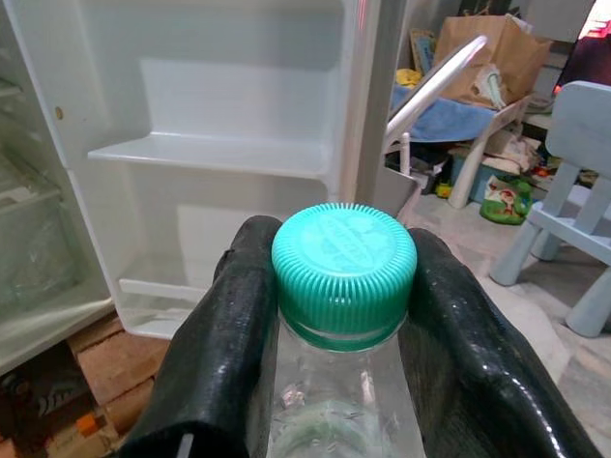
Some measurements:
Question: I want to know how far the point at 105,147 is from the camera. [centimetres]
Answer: Roughly 51.1 centimetres.

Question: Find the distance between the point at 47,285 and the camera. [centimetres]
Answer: Roughly 78.0 centimetres.

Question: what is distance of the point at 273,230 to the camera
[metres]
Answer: Roughly 0.090 metres.

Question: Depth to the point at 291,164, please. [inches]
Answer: Roughly 19.0 inches.

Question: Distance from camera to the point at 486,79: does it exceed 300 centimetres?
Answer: No.

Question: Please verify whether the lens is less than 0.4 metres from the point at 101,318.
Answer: No.

